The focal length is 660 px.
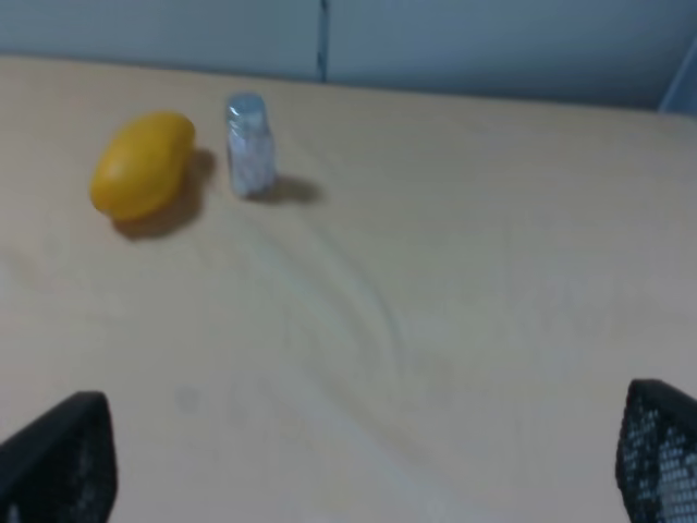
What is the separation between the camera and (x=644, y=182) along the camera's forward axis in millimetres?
617

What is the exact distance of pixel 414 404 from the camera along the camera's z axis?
17.37 inches

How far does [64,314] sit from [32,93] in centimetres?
28.1

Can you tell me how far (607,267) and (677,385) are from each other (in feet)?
0.363

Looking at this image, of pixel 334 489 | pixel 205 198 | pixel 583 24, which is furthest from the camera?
pixel 583 24

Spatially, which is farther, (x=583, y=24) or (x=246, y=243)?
(x=583, y=24)

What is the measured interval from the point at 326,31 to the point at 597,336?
408 mm

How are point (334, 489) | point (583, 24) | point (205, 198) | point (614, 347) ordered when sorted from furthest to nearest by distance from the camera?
1. point (583, 24)
2. point (205, 198)
3. point (614, 347)
4. point (334, 489)

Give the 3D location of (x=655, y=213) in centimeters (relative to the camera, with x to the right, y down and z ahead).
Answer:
(26.7, -4.4, 58.9)

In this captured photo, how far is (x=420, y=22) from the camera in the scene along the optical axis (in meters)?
0.682

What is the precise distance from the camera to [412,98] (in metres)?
0.684

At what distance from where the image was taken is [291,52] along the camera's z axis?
702mm

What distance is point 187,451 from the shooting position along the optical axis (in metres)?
0.409

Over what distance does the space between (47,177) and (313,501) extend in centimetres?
35.9

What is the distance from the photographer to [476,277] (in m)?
0.523

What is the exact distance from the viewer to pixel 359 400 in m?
0.440

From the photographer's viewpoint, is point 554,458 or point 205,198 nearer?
point 554,458

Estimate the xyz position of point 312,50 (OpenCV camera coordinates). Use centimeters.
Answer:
(-4.1, -22.2, 70.0)

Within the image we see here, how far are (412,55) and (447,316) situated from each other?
1.108 ft

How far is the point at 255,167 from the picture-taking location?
550 millimetres

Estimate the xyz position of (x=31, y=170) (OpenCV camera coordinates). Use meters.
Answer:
(-0.271, -0.078, 0.568)

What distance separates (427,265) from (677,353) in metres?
0.192

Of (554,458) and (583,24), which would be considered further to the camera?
(583,24)
